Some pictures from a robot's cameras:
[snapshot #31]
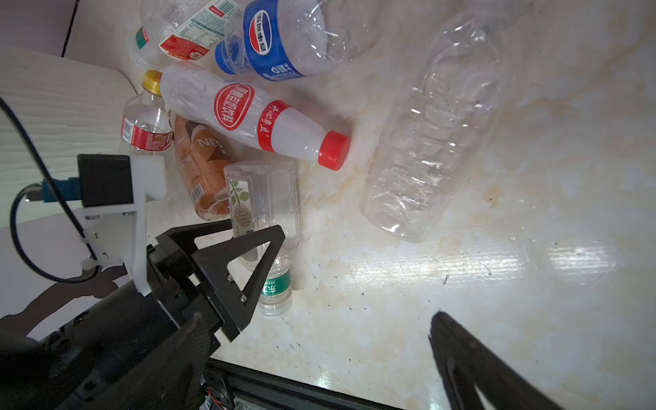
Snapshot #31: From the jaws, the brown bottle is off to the left as seen in the photo.
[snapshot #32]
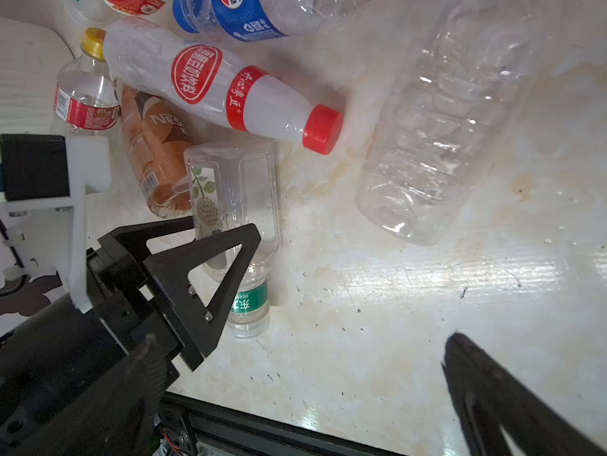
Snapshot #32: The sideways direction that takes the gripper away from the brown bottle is right.
